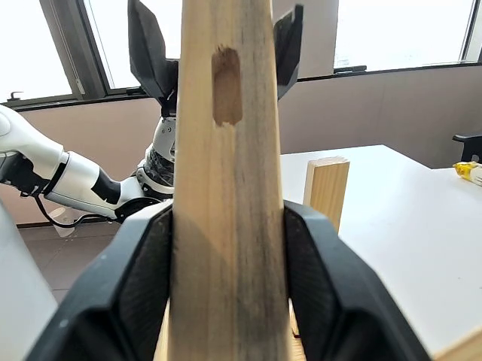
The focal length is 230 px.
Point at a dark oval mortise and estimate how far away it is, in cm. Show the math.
Pixel: (224, 62)
Opposite edges: (226, 47), (227, 122)
Span in pixels = √((227 − 226)² + (122 − 47)²) = 75 px
True span ≈ 3.2 cm
Depth = focal length × true span ÷ span in pixels = 230 × 3.2 ÷ 75 = 9.8 cm
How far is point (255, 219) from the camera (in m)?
0.082
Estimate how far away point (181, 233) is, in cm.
8.4
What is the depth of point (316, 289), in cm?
6.1
